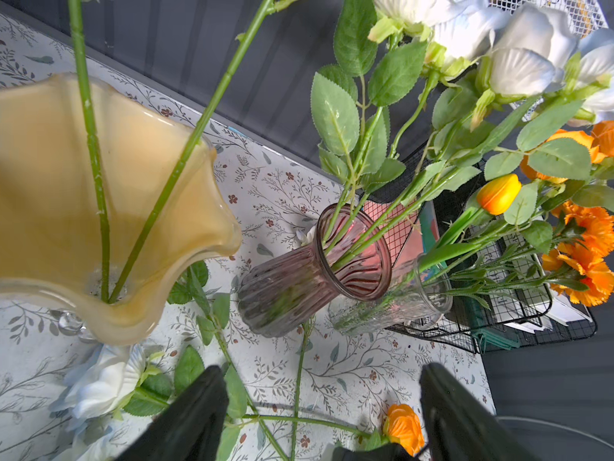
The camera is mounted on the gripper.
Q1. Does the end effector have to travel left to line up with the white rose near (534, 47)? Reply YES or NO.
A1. NO

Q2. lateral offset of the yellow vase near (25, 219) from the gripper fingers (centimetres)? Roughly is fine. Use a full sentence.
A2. The side offset from the fingertips to the yellow vase near (25, 219) works out to 17 cm left.

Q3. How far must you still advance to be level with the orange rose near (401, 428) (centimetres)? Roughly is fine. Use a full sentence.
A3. The orange rose near (401, 428) lies ahead of the gripper tips, along the gripper axis, by 16 cm.

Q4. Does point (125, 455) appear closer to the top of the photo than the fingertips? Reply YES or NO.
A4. NO.

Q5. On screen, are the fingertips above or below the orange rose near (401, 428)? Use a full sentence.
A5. The fingertips appear above the orange rose near (401, 428) in the photo.

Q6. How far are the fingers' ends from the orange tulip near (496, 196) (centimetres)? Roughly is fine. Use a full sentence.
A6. The gap between the jaw tips and the orange tulip near (496, 196) is about 29 cm.

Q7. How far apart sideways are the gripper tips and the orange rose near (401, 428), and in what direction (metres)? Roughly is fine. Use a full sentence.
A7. In the left-right direction, the orange rose near (401, 428) is displaced from the claw by 0.12 m right.

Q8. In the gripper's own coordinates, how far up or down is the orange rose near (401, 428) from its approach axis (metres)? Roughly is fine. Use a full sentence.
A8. The up/down move of the end effector in its own frame that lines it up with the orange rose near (401, 428) is 0.35 m down.

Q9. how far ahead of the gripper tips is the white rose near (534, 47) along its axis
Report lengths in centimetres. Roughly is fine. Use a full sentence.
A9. The white rose near (534, 47) lies ahead of the gripper tips, along the gripper axis, by 17 cm.

